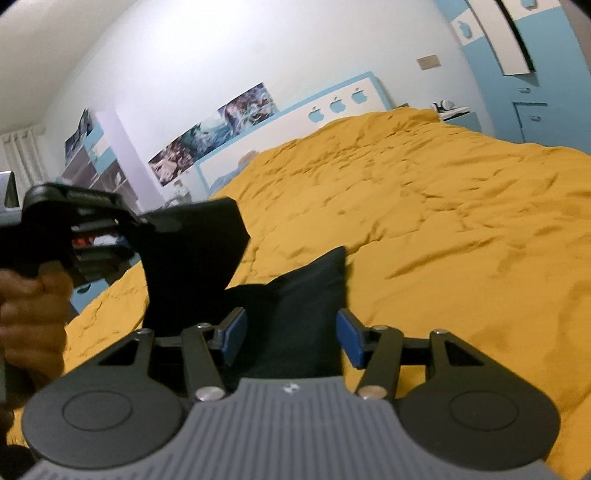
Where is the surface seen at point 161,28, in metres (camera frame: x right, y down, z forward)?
(-1.198, -1.978, 1.675)

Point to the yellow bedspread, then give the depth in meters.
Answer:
(443, 229), 0.306 meters

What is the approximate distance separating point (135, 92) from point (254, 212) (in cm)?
205.7

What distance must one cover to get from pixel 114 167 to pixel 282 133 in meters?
1.55

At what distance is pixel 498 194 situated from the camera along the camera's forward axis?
290 mm

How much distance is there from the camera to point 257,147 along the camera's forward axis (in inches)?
80.87

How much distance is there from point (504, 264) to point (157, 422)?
231 mm

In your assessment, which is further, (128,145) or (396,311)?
(128,145)

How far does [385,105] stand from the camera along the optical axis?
5.742 ft

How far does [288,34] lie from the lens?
5.471 feet

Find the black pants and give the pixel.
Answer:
(296, 314)

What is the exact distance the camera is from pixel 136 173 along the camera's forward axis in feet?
7.14

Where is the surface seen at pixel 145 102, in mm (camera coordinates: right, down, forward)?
(-1376, -1335, 2017)

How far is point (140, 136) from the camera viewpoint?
2169 millimetres

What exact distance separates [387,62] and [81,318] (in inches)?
94.80

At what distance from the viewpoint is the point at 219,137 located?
2.10 meters

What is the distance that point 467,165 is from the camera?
0.43m

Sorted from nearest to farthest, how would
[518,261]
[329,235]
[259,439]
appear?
[259,439]
[518,261]
[329,235]
